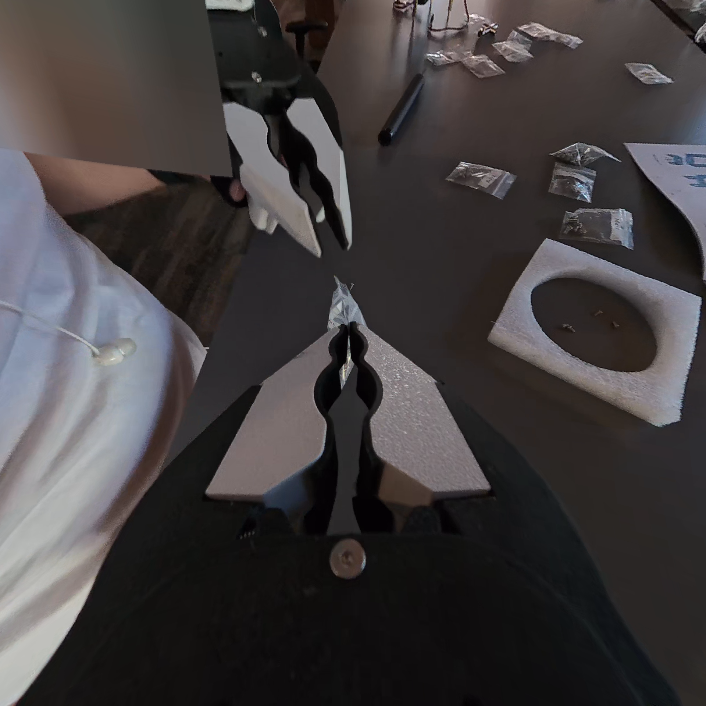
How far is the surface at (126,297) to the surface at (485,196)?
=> Approx. 33.5 cm
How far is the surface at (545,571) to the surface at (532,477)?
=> Approx. 2.0 cm
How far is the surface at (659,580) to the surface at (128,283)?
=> Approx. 39.3 cm
